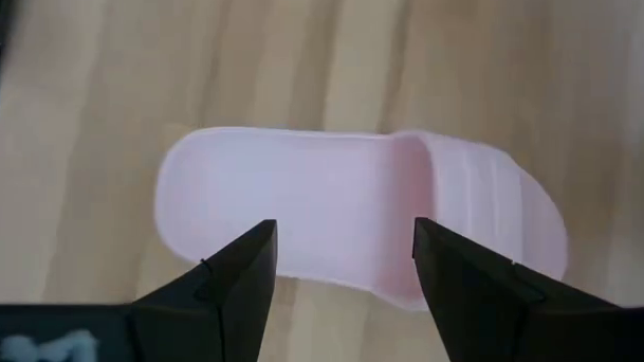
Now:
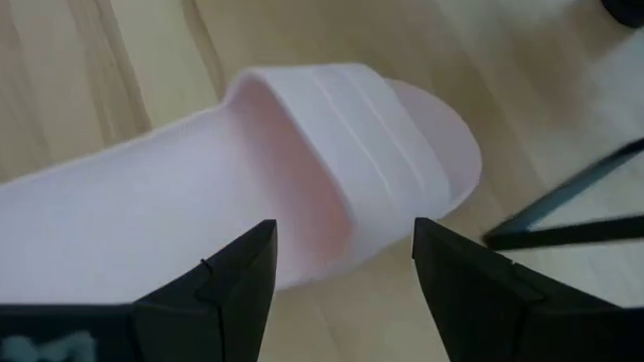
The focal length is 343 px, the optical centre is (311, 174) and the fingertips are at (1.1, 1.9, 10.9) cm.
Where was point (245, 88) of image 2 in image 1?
[409, 140]
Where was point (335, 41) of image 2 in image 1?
[504, 124]
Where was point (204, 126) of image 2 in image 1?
[359, 147]
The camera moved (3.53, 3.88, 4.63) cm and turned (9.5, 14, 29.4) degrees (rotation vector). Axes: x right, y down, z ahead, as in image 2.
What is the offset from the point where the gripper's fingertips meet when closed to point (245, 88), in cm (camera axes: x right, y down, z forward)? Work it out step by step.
Match in image 1: (409, 140)
Lens distortion: small
With the camera's turn undone = (409, 140) rotated by (-9.5, -14, -29.4) degrees = (312, 174)
Shift in y = 174 − 88 = 86 px
Pixels from centre = 174 − 174 = 0 px
Depth = (focal length × move down − pixels from centre × move ahead) / shift = (343 × 3.88 − 0 × 4.63) / 86 = (1330.84 − 0) / 86 = 1330.84 / 86 = 15.5 cm
Right of the camera = (x − centre x) × depth / focal length = (245 − 311) × 15.5 / 343 = -3.0 cm
Down from the camera = (y − centre y) × depth / focal length = (88 − 174) × 15.5 / 343 = -3.9 cm
Offset = (right, down, depth) − fingertips = (-3.0, -3.9, 15.5) − (1.1, 1.9, 10.9) = (-4.1, -5.8, 4.6) cm
Is that point where the fingertips would close? no
